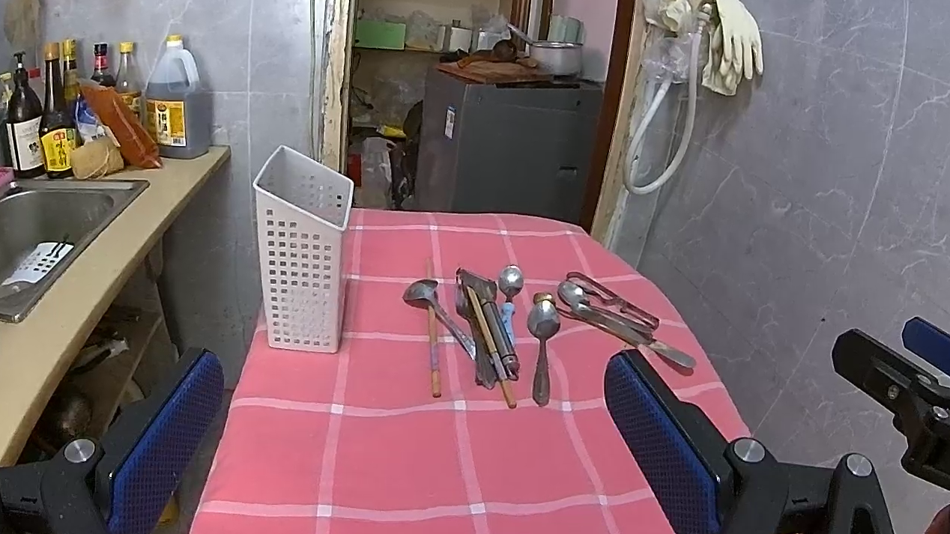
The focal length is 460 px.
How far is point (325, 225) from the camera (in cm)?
36.3
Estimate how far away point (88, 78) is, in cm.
82.7
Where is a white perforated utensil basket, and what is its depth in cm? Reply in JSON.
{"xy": [311, 288], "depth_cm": 39.2}
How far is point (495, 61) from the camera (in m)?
1.583
